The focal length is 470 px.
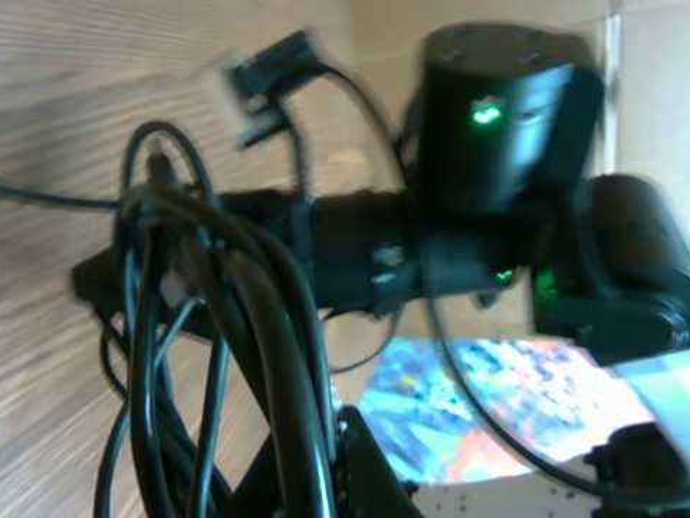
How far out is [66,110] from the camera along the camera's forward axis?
0.287m

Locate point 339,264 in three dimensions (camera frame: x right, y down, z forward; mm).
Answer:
(-2, 2, 203)

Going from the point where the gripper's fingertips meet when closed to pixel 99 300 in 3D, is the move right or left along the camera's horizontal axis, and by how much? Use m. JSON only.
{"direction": "left", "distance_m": 0.104}

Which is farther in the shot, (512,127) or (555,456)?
(555,456)

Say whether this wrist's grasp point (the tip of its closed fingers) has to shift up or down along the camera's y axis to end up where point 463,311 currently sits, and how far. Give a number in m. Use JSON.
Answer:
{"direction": "down", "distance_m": 0.080}

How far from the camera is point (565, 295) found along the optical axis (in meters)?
0.195

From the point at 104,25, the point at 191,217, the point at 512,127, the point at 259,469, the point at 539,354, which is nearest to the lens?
the point at 259,469

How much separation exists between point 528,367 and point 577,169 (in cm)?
94.1

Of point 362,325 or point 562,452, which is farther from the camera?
point 562,452

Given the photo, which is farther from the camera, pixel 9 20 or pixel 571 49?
pixel 9 20

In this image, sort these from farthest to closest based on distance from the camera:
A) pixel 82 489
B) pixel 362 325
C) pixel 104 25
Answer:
1. pixel 362 325
2. pixel 104 25
3. pixel 82 489

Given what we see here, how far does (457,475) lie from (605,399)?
1.337 ft

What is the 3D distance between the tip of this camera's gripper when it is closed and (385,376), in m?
1.090

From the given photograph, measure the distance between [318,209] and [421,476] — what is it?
46.81 inches

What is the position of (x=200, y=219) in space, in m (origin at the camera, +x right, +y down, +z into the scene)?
(-0.035, -0.010, 0.111)

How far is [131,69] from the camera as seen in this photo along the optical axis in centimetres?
34.1

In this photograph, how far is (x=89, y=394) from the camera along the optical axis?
0.965ft

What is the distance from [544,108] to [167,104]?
1.013 feet

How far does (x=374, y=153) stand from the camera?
0.971 meters

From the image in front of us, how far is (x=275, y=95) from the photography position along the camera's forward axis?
0.661 feet

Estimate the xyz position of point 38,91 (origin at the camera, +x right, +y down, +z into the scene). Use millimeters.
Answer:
(-182, -99, 268)

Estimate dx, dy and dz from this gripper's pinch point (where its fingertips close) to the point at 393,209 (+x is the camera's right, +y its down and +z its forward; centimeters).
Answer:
(2.6, -5.6, 11.6)

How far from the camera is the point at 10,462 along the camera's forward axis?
243 millimetres

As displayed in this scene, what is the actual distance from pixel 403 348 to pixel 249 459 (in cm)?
67.8

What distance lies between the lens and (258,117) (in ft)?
0.661

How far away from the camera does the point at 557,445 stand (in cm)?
107.7

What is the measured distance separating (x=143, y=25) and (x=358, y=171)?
568 mm
